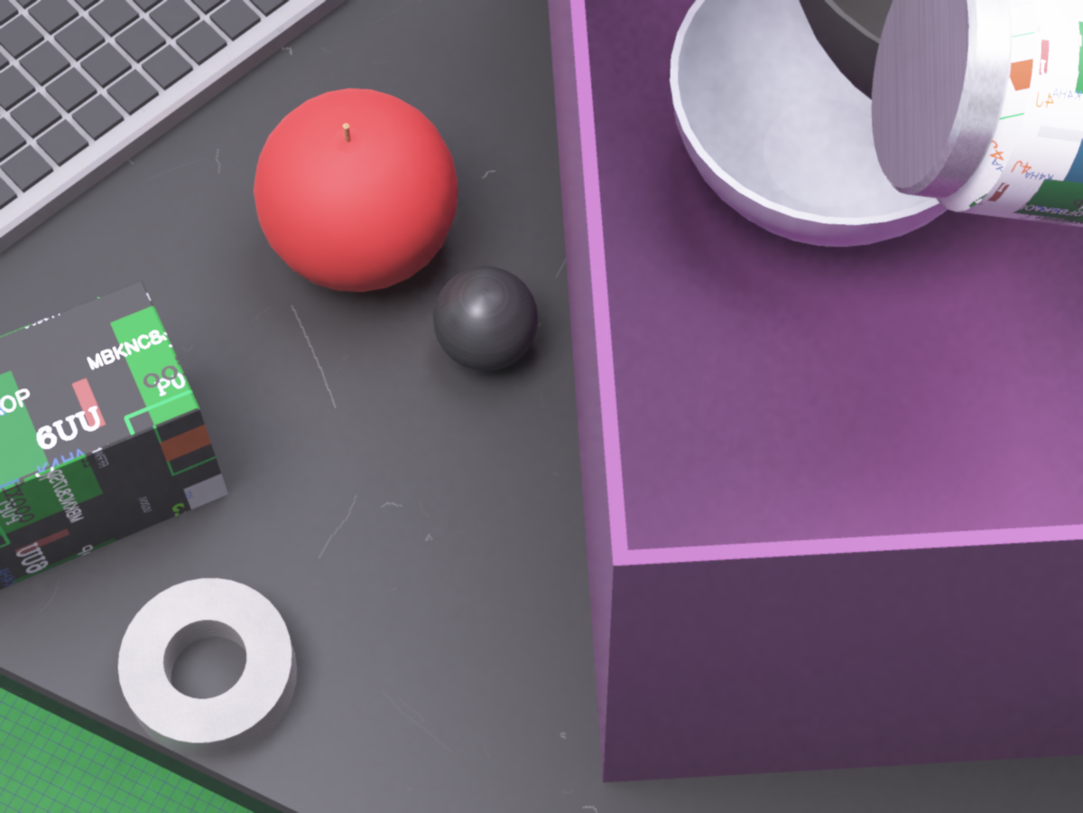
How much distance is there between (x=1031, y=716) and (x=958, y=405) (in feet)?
0.512

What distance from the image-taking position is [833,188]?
0.964 metres

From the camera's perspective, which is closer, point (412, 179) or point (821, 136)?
point (412, 179)

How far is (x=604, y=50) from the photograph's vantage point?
39.43 inches

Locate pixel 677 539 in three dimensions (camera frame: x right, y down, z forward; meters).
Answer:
(0.054, 0.053, 0.899)

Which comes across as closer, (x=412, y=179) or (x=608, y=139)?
(x=412, y=179)

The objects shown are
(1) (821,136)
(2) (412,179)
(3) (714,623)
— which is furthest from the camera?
(1) (821,136)

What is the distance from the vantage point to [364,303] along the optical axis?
0.950 m

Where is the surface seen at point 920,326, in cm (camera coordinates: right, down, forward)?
(15.7, -3.3, 93.9)

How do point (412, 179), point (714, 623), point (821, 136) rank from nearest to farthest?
point (714, 623)
point (412, 179)
point (821, 136)

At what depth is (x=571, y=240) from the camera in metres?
0.873

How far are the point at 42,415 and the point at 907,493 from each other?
34.0 cm

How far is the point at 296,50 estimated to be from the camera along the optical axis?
1007mm

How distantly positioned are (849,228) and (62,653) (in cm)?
35.1

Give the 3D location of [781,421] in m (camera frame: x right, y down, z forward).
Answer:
(0.098, 0.006, 0.921)

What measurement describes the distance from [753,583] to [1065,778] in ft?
0.787

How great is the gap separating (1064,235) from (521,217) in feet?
0.756

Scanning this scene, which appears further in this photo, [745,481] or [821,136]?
[821,136]

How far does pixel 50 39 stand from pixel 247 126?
0.095 metres

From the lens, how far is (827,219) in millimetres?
892

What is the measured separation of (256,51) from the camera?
3.259 ft

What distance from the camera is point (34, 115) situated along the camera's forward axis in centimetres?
97.3

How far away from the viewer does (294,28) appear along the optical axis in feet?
3.287
